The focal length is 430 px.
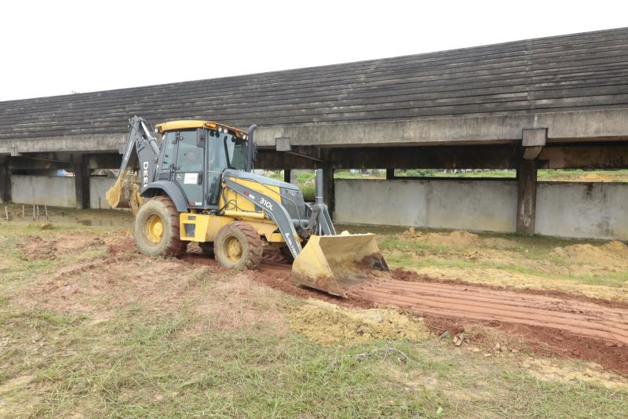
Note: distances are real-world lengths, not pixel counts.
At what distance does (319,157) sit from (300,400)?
11.5 meters

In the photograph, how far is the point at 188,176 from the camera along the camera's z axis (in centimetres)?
798

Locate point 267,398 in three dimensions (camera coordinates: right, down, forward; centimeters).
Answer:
(-35, 141, 319)

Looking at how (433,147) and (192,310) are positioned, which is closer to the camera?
(192,310)

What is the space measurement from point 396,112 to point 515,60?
4.03 metres

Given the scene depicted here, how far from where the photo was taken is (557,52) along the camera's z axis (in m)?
12.5

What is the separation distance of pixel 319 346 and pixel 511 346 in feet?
6.43

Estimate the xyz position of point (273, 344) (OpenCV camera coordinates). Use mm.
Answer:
(-397, 1331, 4195)

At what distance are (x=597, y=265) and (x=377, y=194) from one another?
23.4ft

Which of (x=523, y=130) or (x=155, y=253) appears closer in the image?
(x=155, y=253)

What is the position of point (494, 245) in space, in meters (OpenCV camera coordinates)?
(4.73, 0.93, 11.16)

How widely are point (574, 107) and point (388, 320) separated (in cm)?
865

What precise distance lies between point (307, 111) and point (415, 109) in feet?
11.2

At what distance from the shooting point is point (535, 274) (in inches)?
330

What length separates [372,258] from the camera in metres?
7.40

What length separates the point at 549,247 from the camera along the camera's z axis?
10.9m

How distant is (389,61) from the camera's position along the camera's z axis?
1517 cm

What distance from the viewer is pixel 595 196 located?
1207cm

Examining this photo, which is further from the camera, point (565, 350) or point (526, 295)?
point (526, 295)

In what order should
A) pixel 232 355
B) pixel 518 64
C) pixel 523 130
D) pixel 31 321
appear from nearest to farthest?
1. pixel 232 355
2. pixel 31 321
3. pixel 523 130
4. pixel 518 64

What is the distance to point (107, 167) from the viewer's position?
1947 centimetres

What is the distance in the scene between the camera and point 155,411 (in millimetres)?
3006

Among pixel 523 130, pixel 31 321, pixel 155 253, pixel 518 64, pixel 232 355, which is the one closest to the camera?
pixel 232 355
